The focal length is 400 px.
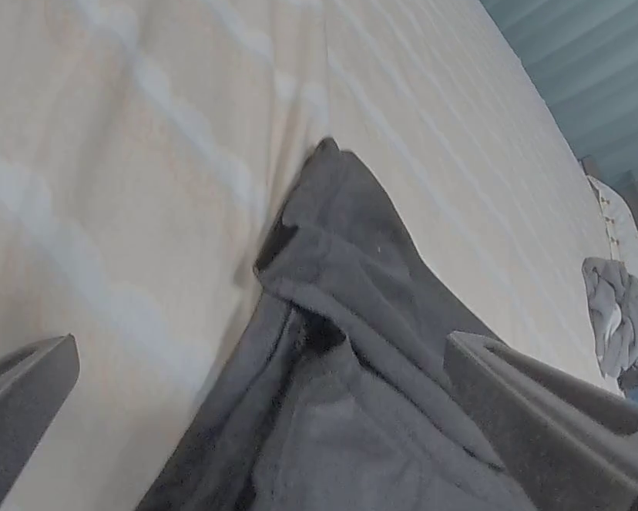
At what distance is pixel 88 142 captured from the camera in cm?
12.2

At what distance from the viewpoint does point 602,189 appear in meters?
1.40

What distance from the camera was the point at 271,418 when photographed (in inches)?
5.75

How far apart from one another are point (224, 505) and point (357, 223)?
133 millimetres

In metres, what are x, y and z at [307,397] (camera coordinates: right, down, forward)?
(-0.004, 0.056, 0.159)

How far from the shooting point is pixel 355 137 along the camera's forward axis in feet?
0.83

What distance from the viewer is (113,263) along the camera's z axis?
123 millimetres

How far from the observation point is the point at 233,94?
0.595 feet

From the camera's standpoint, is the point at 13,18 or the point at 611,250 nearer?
the point at 13,18

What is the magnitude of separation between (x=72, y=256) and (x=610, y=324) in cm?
81.7

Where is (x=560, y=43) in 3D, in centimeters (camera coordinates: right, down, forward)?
(98.1, -75.8, 131.1)

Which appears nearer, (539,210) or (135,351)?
(135,351)

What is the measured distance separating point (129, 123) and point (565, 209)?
0.88 m

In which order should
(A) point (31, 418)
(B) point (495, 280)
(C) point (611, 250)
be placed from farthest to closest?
1. (C) point (611, 250)
2. (B) point (495, 280)
3. (A) point (31, 418)

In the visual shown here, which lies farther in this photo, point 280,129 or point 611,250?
point 611,250

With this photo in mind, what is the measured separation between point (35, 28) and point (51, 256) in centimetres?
8.8

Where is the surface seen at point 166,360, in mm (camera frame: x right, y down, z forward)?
(-50, 37, 131)

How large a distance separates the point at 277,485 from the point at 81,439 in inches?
2.67

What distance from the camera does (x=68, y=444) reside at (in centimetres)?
10.0

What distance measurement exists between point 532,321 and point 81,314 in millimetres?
428

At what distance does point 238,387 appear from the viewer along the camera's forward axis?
0.464 feet

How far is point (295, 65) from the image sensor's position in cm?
22.2

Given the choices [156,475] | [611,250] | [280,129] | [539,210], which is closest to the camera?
[156,475]
